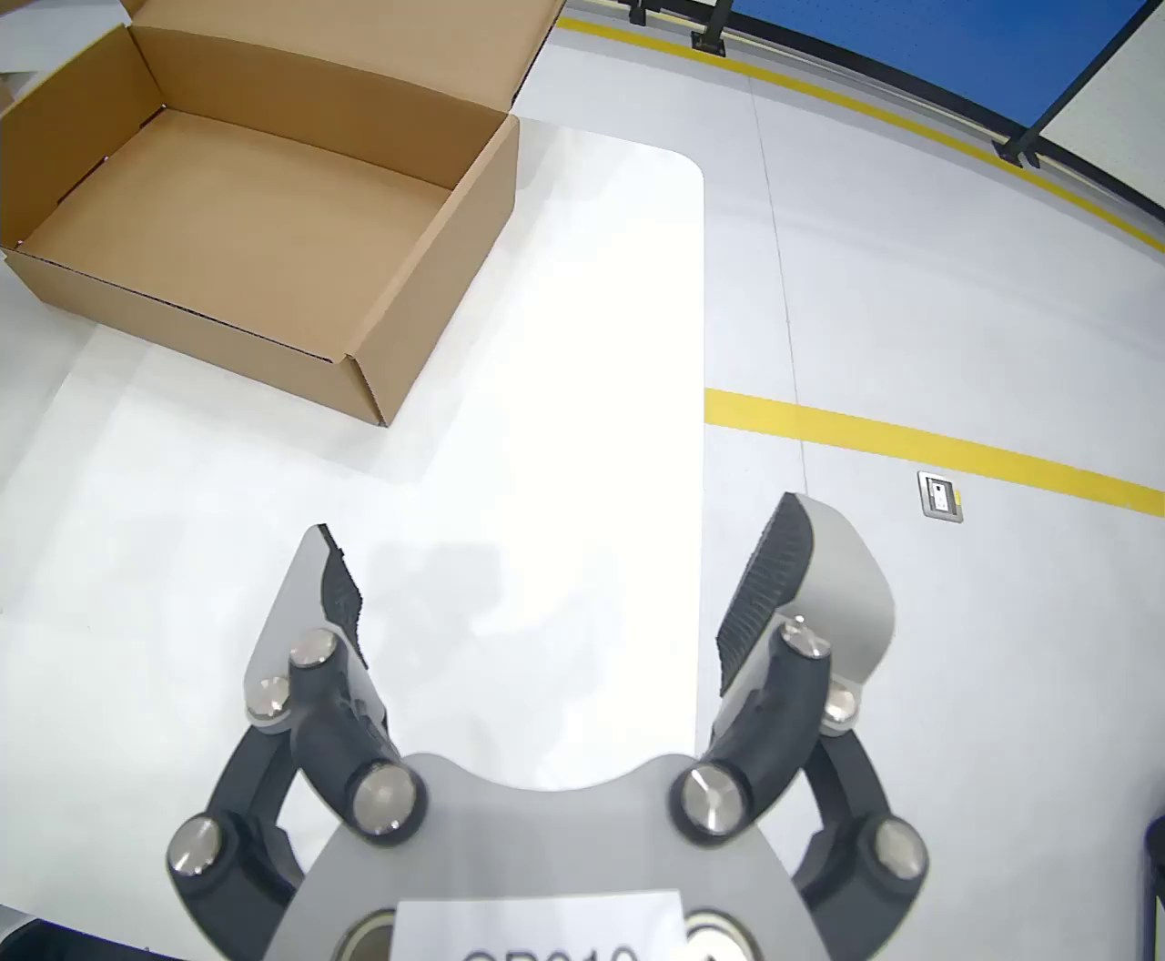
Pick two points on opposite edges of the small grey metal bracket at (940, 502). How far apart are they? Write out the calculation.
True size: about 11.0 cm
Opposite edges: (937, 474), (943, 519)
Size in the image = sqrt((943 - 937)^2 + (519 - 474)^2) = 45 px
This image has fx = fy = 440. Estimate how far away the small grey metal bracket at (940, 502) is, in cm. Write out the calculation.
Distance from the camera = focal length * true size / size in the image = 440 * 11.0 / 45 = 107.6 cm
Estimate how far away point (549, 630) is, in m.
0.23
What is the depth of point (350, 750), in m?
0.06
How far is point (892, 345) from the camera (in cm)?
114.0
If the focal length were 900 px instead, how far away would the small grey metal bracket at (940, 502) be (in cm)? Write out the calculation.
Distance from the camera = focal length * true size / size in the image = 900 * 11.0 / 45 = 220.0 cm
